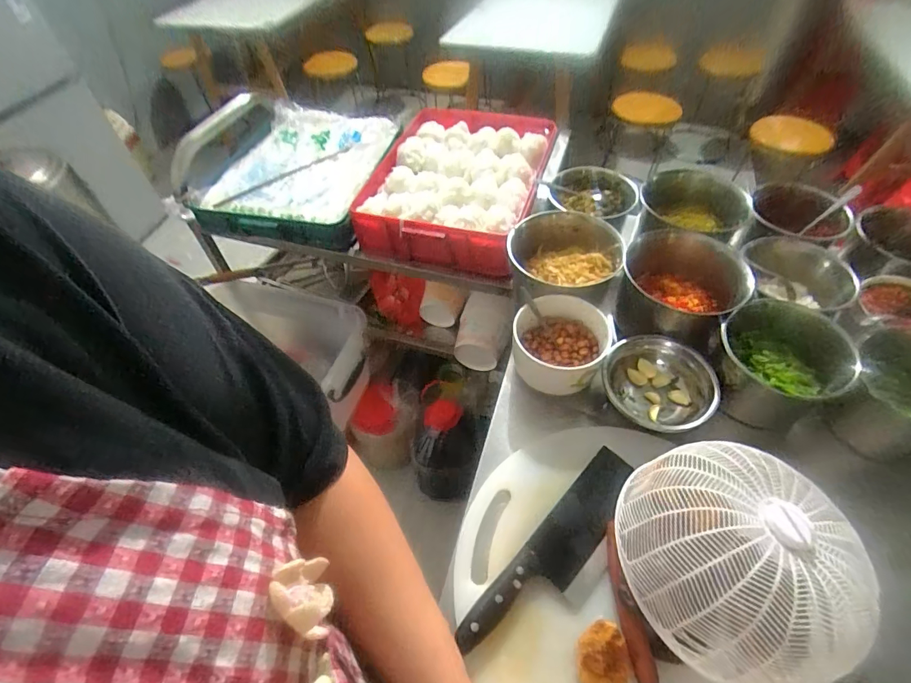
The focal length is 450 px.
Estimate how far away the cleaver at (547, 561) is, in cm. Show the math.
Edges: (623, 460), (463, 655)
True span ≈ 29.4 cm
Span in the image = sqrt((623 - 463)^2 + (655 - 460)^2) = 252 px
Distance from the camera = focal length * true span / span in the image = 450 * 29.4 / 252 = 52.5 cm
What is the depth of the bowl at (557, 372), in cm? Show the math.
Edges: (512, 341), (614, 341)
True span ≈ 15.1 cm
Span in the image = 614 - 512 = 102 px
Distance from the camera = focal length * true span / span in the image = 450 * 15.1 / 102 = 66.6 cm
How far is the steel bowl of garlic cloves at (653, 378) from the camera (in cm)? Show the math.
Edges: (603, 384), (720, 384)
True span ≈ 16.3 cm
Span in the image = 720 - 603 = 117 px
Distance from the camera = focal length * true span / span in the image = 450 * 16.3 / 117 = 62.7 cm
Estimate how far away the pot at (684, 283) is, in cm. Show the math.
Edges: (623, 264), (754, 290)
True span ≈ 20.9 cm
Span in the image = sqrt((754 - 623)^2 + (290 - 264)^2) = 134 px
Distance from the camera = focal length * true span / span in the image = 450 * 20.9 / 134 = 70.2 cm
